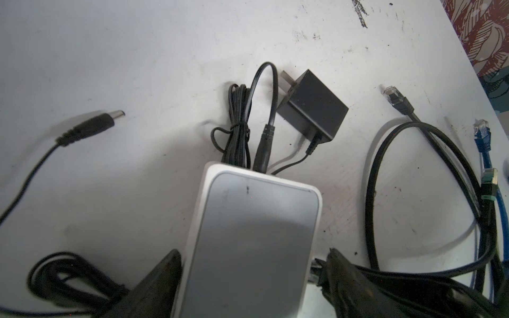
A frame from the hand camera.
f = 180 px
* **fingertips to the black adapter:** 10.9cm
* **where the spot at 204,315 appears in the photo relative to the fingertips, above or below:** below
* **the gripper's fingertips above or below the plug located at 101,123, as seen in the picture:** below
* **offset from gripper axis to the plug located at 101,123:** left: 8.9cm, up: 5.6cm
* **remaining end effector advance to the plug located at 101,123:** 4.3cm
